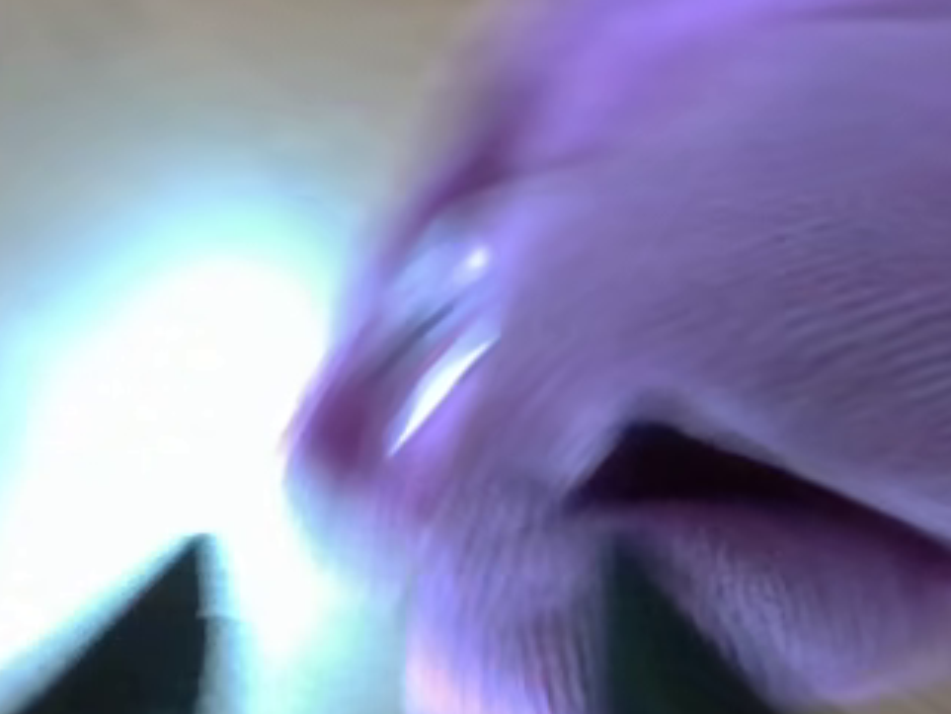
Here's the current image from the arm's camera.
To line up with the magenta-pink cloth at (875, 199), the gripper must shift right.
